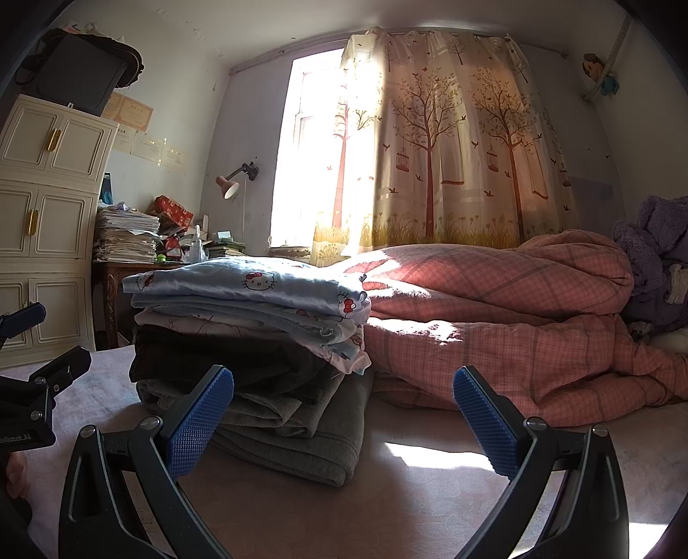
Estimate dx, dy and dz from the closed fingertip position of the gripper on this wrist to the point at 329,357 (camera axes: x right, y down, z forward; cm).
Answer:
(-1.5, 2.8, 11.9)

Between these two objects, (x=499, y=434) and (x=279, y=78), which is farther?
(x=279, y=78)

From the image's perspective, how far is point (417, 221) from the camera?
1271 millimetres

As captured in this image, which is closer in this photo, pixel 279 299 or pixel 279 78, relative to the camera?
pixel 279 299

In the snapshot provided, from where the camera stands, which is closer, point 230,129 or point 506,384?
point 506,384

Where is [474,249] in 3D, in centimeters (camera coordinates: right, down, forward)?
(23.9, -7.4, 43.7)

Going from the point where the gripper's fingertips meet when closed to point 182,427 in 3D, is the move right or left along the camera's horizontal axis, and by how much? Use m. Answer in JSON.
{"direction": "left", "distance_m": 0.051}

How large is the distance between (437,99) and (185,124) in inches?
68.06

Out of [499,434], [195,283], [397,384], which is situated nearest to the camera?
[499,434]

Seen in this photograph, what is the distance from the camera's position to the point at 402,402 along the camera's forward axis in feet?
1.209

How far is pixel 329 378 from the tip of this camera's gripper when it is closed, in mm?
140

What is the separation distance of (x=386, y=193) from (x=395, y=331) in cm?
104.8

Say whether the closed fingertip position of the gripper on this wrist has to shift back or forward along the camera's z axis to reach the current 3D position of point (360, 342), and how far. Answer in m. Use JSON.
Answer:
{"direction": "forward", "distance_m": 0.112}

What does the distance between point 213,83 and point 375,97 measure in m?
1.475

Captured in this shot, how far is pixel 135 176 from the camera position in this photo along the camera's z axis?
1.128 metres

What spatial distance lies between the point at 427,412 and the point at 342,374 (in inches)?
6.30

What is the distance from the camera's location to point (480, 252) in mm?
424

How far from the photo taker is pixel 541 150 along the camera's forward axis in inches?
39.97

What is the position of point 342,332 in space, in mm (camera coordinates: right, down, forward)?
(0, 37, 234)

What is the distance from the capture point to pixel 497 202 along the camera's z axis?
1064mm

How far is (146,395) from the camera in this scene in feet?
0.862

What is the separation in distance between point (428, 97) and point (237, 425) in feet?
5.869

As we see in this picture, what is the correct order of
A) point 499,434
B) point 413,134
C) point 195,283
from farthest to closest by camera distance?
point 413,134 > point 195,283 > point 499,434

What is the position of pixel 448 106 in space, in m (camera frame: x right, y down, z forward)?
(0.585, -1.022, 1.131)

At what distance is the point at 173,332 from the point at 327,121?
5.673 ft

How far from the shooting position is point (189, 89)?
1323mm

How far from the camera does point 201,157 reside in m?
1.629
